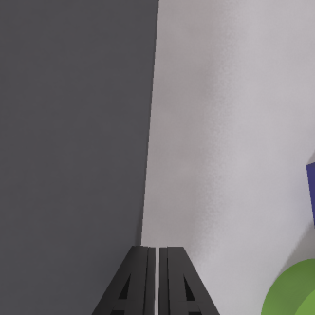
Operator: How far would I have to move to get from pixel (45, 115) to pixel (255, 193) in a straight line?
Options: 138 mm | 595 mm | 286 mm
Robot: 138 mm
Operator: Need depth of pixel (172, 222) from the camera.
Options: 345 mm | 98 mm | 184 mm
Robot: 184 mm
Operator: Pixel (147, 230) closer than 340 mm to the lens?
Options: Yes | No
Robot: Yes
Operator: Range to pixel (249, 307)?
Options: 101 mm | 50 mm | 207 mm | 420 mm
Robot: 207 mm
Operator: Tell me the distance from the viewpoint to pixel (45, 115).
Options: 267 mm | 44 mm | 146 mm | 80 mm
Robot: 80 mm
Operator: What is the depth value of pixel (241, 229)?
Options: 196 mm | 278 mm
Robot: 196 mm
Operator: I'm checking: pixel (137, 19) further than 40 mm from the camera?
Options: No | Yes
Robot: Yes
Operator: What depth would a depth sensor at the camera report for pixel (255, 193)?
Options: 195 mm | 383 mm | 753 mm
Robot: 195 mm
